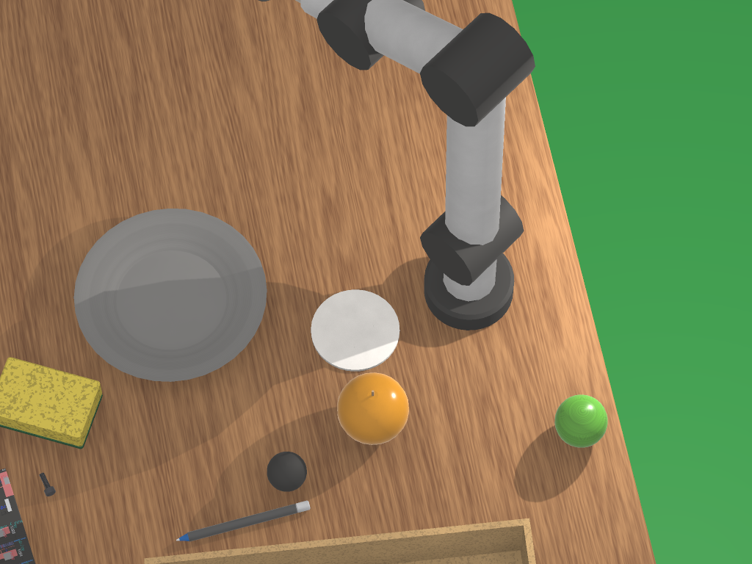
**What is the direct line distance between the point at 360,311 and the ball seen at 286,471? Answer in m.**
Best guess: 0.22 m.

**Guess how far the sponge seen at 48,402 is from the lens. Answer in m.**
Looks like 3.04 m.

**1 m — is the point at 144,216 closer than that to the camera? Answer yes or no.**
No

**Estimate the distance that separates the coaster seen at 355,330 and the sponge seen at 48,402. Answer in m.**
They're about 0.34 m apart.

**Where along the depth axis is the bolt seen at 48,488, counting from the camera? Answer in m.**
Somewhere near 3.02 m.

